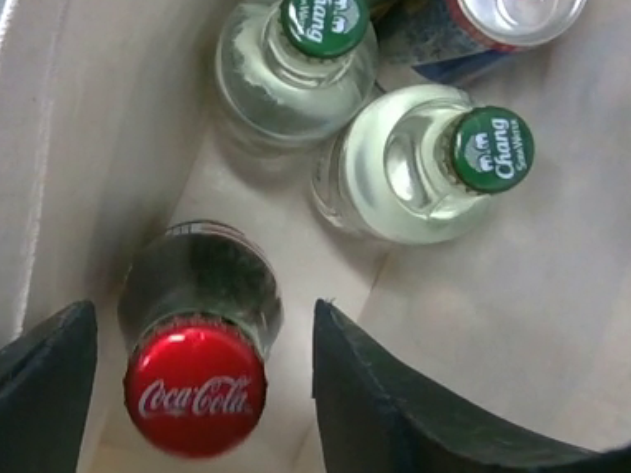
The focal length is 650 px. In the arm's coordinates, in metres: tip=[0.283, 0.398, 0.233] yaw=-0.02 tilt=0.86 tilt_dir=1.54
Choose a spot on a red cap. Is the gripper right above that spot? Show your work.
Red cap: at (194, 394)
Where the gripper would land: (200, 317)
Offset right in the picture: about -0.001 m
Offset up in the picture: about -0.010 m
Picture right, in the arm's axes = (cos(yaw), sin(yaw)) = (cos(-0.02), sin(-0.02)) = (1.000, -0.020)
Picture up, in the arm's axes = (-sin(yaw), cos(yaw)) = (0.020, 1.000)
Move = offset right * picture right + offset up * picture up = -0.001 * (1.000, -0.020) + (-0.010) * (0.020, 1.000) = (-0.001, -0.010) m
Target = tip + move = (0.283, 0.398) + (-0.001, -0.010) = (0.282, 0.388) m
Length of the move = sqrt((-0.001)^2 + (-0.010)^2) = 0.010 m
Lined up (within 0.02 m)? 0.010 < 0.02, so yes
